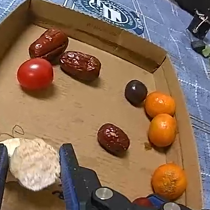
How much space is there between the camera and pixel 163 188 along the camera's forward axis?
0.18 metres

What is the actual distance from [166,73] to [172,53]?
14.3 cm

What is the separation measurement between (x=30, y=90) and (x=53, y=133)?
48 mm

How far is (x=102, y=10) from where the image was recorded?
414mm

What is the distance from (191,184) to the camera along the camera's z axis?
185 mm

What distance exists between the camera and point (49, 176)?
0.372 ft

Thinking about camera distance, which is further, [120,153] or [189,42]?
[189,42]

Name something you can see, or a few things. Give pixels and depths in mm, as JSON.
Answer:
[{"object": "shallow cardboard tray", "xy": [94, 29], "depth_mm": 287}]

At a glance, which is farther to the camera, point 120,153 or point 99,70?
point 99,70

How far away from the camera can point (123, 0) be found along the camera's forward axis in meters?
0.52

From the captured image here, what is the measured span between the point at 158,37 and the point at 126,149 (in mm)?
320

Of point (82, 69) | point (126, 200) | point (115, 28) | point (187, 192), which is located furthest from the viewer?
point (115, 28)

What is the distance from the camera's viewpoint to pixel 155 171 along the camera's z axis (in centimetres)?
19.2

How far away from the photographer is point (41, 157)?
0.381ft

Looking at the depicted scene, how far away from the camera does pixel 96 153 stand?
18.9 cm

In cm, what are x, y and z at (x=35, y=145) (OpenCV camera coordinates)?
(-3.8, 2.3, 11.9)

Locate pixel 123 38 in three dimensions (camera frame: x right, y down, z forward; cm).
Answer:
(2.8, -8.7, 29.6)

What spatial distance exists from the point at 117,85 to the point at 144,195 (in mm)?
130
